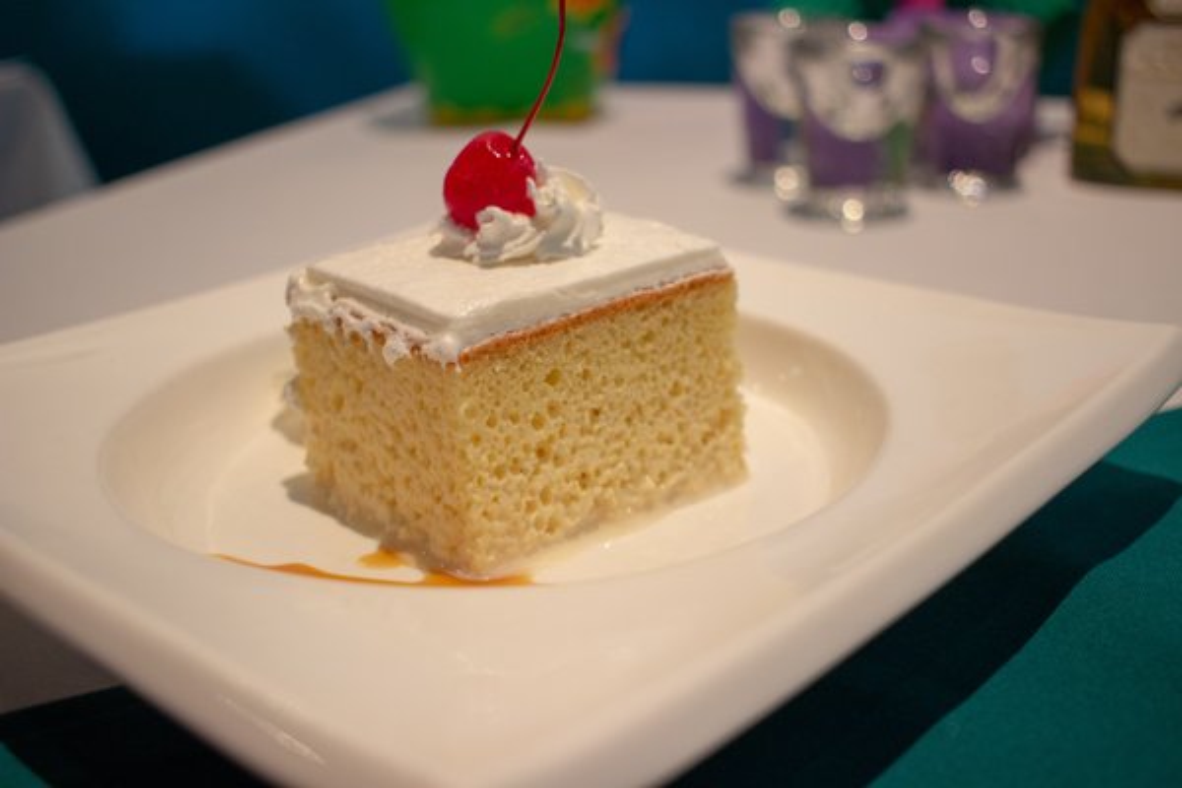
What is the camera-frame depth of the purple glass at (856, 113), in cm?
50.5
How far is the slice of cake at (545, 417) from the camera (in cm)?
29.2
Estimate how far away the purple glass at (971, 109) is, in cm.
51.7
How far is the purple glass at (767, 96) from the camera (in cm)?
55.1
